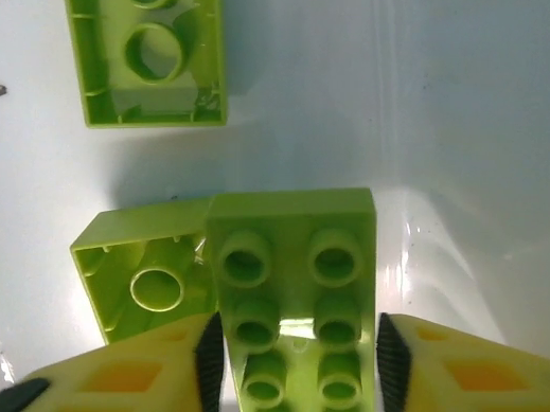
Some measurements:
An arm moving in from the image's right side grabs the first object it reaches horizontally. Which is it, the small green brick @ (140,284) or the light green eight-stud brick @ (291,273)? the light green eight-stud brick
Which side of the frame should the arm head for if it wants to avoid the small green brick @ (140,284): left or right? right
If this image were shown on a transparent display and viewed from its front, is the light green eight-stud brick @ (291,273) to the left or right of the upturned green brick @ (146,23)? right
